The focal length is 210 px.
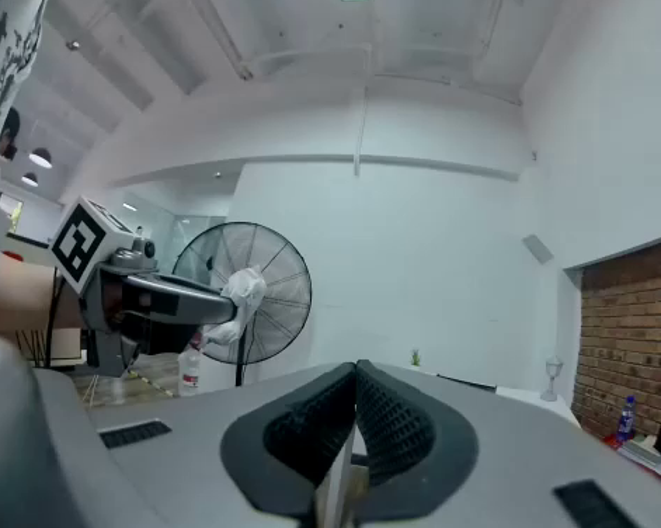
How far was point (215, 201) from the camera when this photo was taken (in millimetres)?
3594

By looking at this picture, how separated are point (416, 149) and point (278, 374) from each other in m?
2.13

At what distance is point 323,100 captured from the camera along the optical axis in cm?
190.2

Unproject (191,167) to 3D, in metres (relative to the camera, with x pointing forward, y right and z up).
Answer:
(2.263, -1.742, 1.153)

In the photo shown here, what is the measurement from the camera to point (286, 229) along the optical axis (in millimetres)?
1748

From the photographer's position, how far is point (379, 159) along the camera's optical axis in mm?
1641

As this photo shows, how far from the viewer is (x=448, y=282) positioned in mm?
1365

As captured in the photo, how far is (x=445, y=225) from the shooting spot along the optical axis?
4.722 feet

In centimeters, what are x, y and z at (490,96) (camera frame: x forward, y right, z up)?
(147.9, 166.0, 178.3)

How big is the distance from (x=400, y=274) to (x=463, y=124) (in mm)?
1541

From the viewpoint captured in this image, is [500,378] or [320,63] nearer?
[500,378]

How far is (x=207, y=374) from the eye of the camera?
5.528ft

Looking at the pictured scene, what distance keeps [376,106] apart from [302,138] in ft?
2.64

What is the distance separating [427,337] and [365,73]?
8.829 ft

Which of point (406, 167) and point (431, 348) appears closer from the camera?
point (431, 348)

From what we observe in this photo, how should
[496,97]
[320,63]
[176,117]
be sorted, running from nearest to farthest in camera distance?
1. [496,97]
2. [320,63]
3. [176,117]

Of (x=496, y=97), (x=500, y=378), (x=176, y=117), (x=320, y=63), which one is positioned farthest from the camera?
(x=176, y=117)

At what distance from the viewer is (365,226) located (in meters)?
1.59

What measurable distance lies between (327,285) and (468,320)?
3.435 ft

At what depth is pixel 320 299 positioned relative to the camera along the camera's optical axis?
5.155 ft

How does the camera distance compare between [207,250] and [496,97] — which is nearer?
[207,250]

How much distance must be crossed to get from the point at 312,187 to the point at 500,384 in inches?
84.64

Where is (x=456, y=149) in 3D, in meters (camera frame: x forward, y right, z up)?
(1.461, 1.059, 0.973)
